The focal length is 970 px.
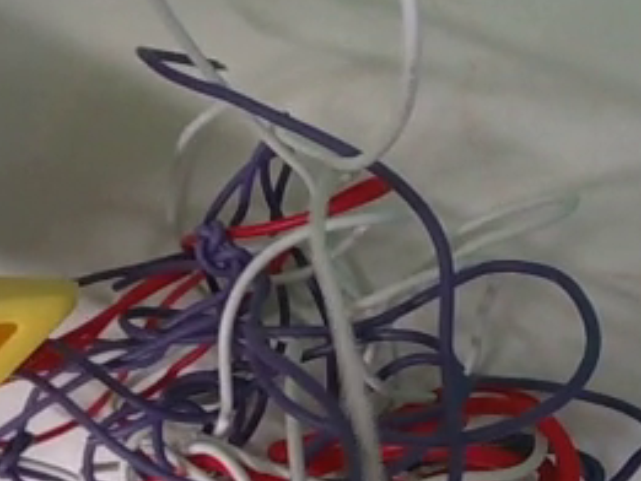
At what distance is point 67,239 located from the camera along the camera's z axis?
0.680 ft

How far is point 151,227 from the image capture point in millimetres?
201

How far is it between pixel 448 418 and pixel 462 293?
0.027 m

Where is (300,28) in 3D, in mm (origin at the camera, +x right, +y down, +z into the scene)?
(-4, -42, 194)

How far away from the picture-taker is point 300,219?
0.584 ft

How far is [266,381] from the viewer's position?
16.1cm

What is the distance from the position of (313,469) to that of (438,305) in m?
0.038

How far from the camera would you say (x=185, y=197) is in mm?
199

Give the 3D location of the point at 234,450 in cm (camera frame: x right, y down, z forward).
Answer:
(-1.5, 3.6, 16.2)

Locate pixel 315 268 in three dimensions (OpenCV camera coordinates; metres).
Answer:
(-0.001, 0.005, 0.169)

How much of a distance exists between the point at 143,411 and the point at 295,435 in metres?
0.027

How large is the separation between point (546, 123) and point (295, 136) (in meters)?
0.045

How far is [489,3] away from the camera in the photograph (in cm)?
18.3

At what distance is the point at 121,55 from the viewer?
0.207 metres

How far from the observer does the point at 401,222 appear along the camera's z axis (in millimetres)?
184

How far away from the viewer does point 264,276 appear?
0.546 feet
